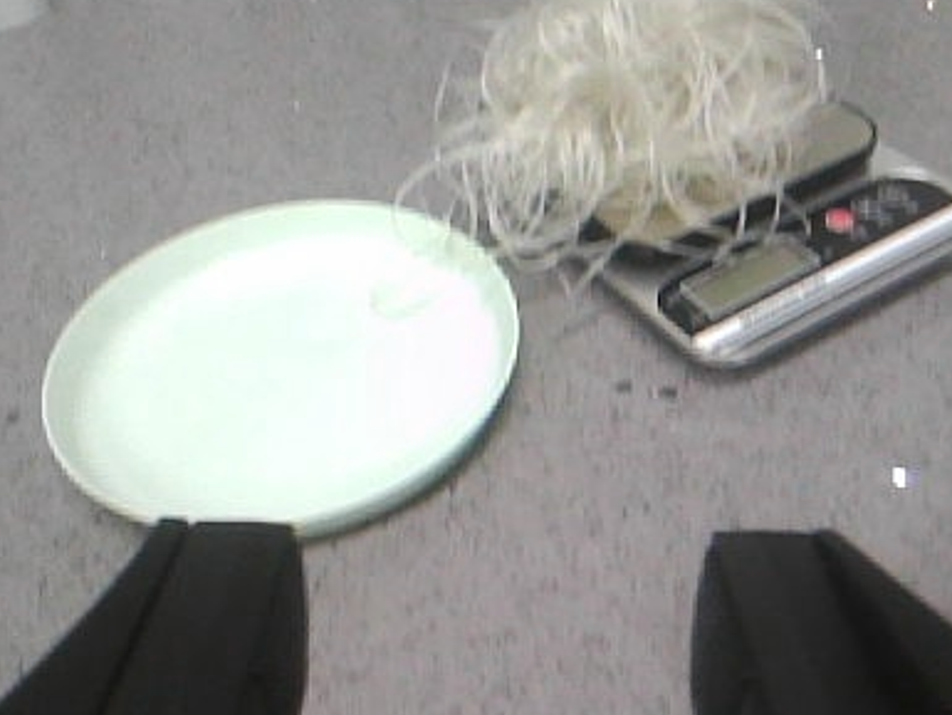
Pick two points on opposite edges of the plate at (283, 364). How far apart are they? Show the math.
Physical span: about 18.1 cm
Opposite edges: (45, 368), (515, 368)
Apparent span = 515 - 45 = 470 px
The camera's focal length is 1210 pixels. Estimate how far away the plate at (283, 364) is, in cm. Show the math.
Distance from the camera = focal length * physical span / apparent span = 1210 * 18.1 / 470 = 46.6 cm
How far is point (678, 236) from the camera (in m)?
0.475
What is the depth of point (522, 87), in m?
0.471
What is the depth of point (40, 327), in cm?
52.0
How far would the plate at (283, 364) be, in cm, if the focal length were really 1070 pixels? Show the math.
Distance from the camera = focal length * physical span / apparent span = 1070 * 18.1 / 470 = 41.2 cm
